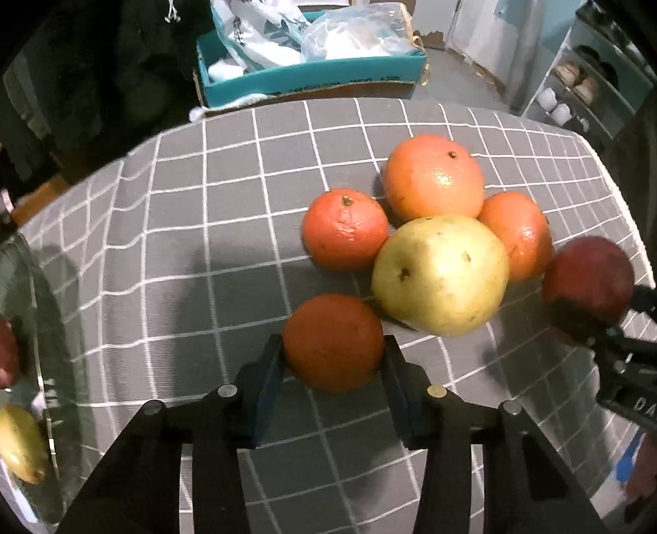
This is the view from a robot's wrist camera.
Prompt: Please identify which of the surface at [186, 127] and the surface at [192, 350] is nearest the camera.
Response: surface at [192, 350]

Prompt: So is the surface at [245, 409] further from the camera than 2.8 cm, would you say? Answer yes or no.
Response: yes

Prompt: Guess how far the surface at [222, 329] is from the lens. Report lengths in cm. Digits only.
Response: 12.7

Prompt: What's the spatial distance between the surface at [453, 168] and the surface at [245, 409]? Report lengths in cm. Digits only.
Response: 14.5

Prompt: Is it the case that the surface at [453, 168] is closer to the camera than the surface at [224, 484]? Answer yes or no.
Response: no

Prompt: What depth does the camera see the surface at [173, 411] at? Report lengths in cm. Digits only.
Response: 6.5

Prompt: Using depth, how far is the surface at [192, 350] from the surface at [222, 329]? Report lengths in cm. Digits only.
Response: 2.0

